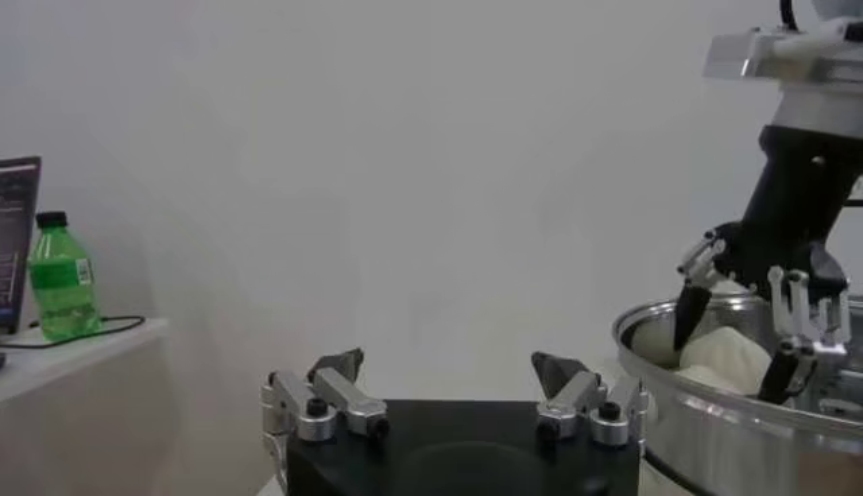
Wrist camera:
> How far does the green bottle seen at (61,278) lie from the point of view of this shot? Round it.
0.57 metres
